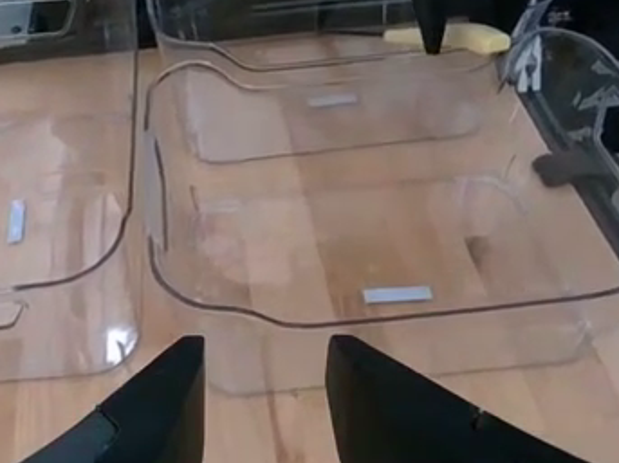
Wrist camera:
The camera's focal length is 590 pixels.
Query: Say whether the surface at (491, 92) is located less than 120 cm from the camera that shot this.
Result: Yes
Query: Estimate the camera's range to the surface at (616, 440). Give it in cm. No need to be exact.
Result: 32 cm
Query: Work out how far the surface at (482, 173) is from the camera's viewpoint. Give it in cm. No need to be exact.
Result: 44 cm
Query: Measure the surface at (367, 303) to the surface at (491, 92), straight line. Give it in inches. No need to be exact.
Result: 9 in
